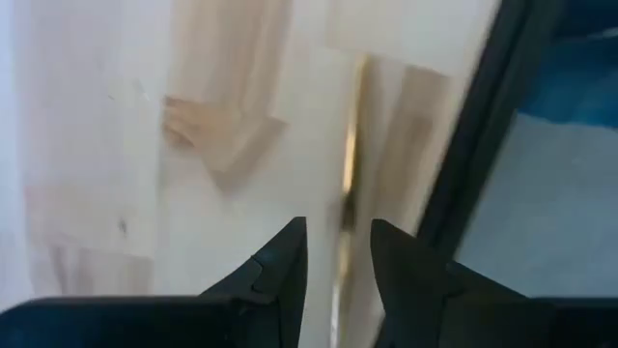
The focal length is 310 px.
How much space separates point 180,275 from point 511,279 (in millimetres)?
144

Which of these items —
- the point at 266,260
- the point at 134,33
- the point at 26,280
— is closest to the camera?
the point at 266,260

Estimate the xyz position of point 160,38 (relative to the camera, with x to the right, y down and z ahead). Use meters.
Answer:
(-0.046, -0.042, 0.094)

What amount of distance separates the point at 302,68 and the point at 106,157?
0.238ft

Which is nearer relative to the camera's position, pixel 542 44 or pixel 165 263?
pixel 542 44

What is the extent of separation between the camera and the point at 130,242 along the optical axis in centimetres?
11.7

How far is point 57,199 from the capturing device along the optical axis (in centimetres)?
10.9

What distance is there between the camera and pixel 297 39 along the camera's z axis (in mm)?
98

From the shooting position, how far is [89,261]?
0.119 metres

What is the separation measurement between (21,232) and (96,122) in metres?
0.053

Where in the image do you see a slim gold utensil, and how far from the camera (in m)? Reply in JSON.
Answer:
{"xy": [350, 164], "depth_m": 0.113}

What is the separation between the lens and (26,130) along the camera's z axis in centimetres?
10.0

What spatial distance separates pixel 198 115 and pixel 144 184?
0.032 metres

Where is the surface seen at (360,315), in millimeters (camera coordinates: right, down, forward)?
(22, 62, 139)

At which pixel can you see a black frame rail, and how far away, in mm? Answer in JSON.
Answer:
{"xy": [483, 145], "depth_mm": 111}

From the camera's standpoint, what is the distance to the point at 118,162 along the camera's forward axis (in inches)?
4.18

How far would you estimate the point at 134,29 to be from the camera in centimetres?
9.3

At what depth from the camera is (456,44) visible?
102 millimetres
